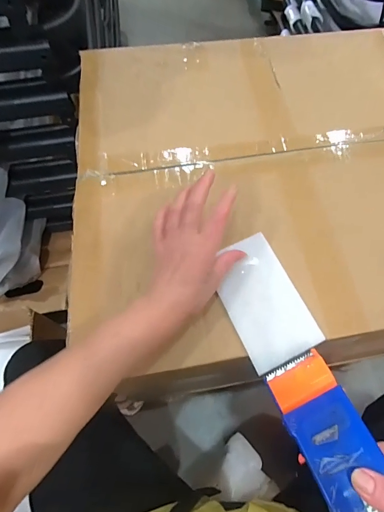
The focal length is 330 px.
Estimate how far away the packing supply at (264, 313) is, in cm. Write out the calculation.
Endpoints: (231, 245), (293, 358)
Actual span: about 14.1 cm
Span in the image = sqrt((293 - 231)^2 + (358 - 245)^2) = 129 px
Depth = focal length * actual span / span in the image = 330 * 14.1 / 129 = 36.1 cm
